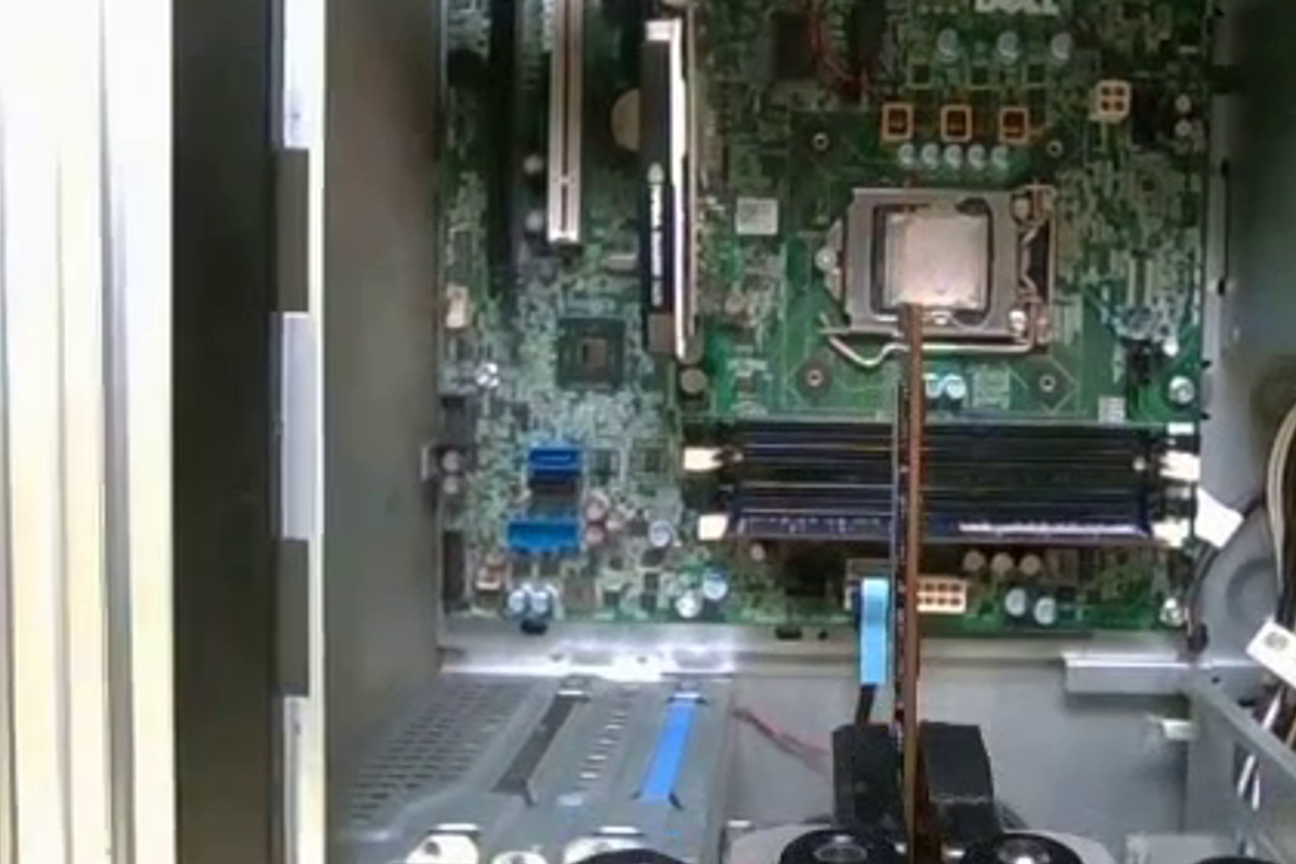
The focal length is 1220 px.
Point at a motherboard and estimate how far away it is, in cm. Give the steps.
Location: (748, 137)
Edges: (443, 240), (1202, 265)
Size in pixels = √((1202 − 443)² + (265 − 240)²) = 759 px
True size ≈ 24.3 cm
Depth = focal length × true size / size in pixels = 1220 × 24.3 / 759 = 39.1 cm
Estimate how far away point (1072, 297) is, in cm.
39.3
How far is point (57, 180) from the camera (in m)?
0.40
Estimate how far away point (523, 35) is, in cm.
38.1
